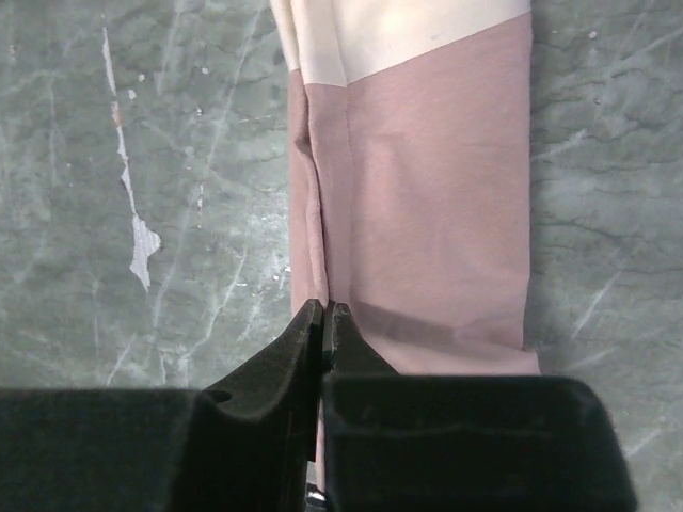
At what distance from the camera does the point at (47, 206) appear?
It's roughly 0.22 meters from the lens.
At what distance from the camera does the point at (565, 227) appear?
It's roughly 0.16 meters from the lens.
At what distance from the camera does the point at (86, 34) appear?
It's roughly 0.18 meters from the lens.
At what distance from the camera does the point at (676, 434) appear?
It's roughly 0.17 meters from the lens.
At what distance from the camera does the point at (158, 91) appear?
It's roughly 0.18 meters from the lens.
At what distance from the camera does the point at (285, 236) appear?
It's roughly 0.19 meters from the lens.
